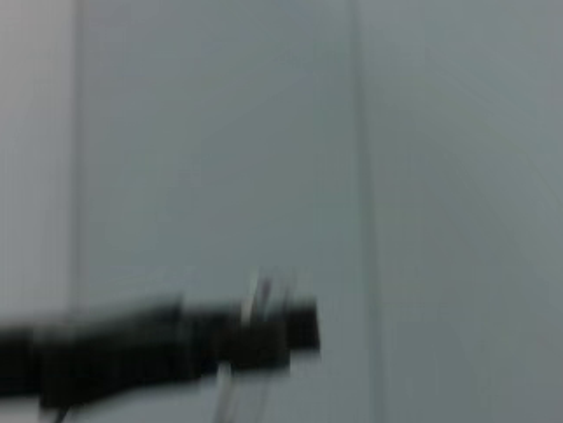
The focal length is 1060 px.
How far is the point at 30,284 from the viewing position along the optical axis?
3.090 ft

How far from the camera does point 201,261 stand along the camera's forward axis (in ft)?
2.897

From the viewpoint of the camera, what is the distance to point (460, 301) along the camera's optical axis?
71.0cm

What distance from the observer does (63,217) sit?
978 mm

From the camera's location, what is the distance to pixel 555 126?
0.683 metres

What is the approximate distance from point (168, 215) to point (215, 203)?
2.17 inches

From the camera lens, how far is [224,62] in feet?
2.984

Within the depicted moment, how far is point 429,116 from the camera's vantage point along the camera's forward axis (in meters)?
0.758

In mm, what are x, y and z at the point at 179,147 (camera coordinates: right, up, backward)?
(-89, 55, -925)

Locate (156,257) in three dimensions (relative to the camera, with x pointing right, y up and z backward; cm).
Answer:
(-10.8, -4.0, -91.8)

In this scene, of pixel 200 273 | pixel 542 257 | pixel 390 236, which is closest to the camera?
pixel 542 257

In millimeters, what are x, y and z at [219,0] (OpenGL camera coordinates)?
(-54, 183, -930)

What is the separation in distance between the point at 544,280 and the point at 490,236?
53 mm

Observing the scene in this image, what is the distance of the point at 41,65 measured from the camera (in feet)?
3.244

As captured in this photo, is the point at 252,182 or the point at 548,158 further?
the point at 252,182

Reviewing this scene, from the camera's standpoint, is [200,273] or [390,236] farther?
[200,273]

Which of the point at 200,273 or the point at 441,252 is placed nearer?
the point at 441,252

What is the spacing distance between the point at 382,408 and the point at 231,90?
31.0cm

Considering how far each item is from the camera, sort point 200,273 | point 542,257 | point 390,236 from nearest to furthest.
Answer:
point 542,257 → point 390,236 → point 200,273

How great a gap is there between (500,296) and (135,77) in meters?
0.439

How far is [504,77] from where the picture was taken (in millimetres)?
718

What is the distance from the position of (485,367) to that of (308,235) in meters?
0.191

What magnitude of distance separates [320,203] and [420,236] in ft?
0.326
